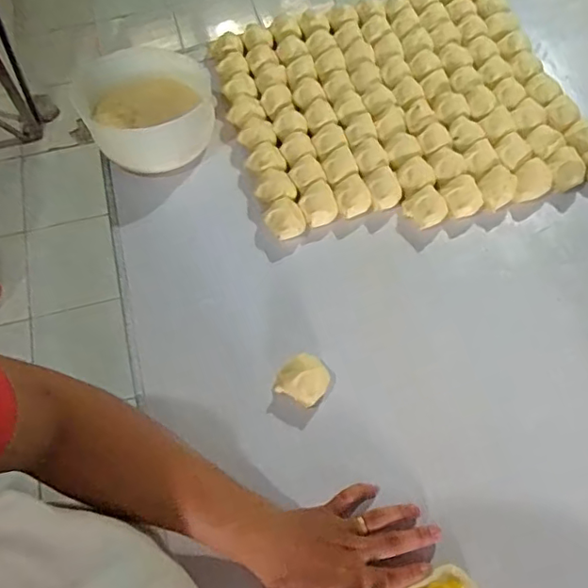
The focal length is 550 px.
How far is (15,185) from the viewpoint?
73.78 inches

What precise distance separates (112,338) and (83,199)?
1.758ft

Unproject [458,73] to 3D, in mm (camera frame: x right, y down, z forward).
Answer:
(230, -309, 773)

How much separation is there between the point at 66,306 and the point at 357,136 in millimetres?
1173

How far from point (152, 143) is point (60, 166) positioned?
1355 millimetres

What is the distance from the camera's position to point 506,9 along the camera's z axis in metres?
0.822

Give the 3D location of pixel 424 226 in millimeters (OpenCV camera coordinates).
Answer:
(163, -84, 693)

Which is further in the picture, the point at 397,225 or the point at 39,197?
the point at 39,197

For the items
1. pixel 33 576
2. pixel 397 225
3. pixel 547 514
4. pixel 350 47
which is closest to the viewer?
pixel 33 576

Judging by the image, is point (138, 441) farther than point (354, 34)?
No

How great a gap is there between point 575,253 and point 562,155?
0.131 metres

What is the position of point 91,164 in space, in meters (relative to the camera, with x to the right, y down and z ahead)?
(-0.687, -0.440, 1.883)

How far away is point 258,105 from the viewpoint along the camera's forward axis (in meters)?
0.771

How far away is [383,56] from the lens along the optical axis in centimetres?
78.9

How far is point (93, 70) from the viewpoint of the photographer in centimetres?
74.6

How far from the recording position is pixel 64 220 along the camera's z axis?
1.786m

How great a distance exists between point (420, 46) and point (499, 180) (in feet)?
0.815

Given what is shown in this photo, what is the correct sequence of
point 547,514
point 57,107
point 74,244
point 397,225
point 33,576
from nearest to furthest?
point 33,576 → point 547,514 → point 397,225 → point 74,244 → point 57,107

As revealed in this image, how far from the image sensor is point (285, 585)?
475 mm

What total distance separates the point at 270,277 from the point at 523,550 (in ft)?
1.313

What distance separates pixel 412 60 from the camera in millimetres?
788

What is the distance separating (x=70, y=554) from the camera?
0.322 meters

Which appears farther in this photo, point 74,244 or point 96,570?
point 74,244
